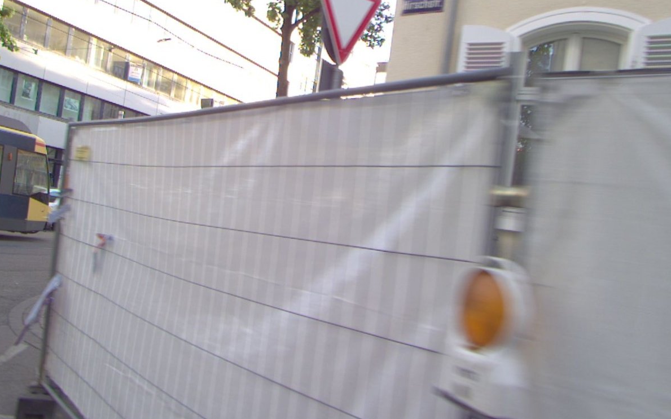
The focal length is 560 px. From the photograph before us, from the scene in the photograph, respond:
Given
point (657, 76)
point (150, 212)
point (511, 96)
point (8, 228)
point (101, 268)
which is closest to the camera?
point (657, 76)

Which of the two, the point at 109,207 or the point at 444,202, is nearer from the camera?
the point at 444,202

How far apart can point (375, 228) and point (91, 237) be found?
7.92 ft

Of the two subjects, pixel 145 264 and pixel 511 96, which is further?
pixel 145 264

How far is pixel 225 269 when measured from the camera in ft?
7.96

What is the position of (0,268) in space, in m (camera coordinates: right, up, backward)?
(-6.52, -1.10, -10.47)

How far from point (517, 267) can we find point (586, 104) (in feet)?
1.25

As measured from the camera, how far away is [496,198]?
143 centimetres

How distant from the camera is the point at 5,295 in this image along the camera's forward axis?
7.94m

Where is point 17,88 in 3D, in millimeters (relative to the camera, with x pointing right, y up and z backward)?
(-15322, 5609, -26139)

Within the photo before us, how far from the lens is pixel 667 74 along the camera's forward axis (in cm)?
125

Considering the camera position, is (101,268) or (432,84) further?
(101,268)

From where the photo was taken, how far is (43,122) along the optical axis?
2697cm

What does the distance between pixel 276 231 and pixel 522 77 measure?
3.57 feet

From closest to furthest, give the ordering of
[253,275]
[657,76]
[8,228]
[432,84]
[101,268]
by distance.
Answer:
[657,76], [432,84], [253,275], [101,268], [8,228]

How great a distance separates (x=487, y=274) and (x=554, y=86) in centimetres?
49

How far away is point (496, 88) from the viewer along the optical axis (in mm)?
1405

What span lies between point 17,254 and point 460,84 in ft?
46.7

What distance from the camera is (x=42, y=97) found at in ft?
90.1

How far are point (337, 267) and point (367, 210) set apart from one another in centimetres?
23

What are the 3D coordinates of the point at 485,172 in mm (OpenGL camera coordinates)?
(399, 93, -1516)

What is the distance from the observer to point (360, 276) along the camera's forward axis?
186 cm

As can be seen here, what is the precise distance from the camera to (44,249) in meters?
15.0
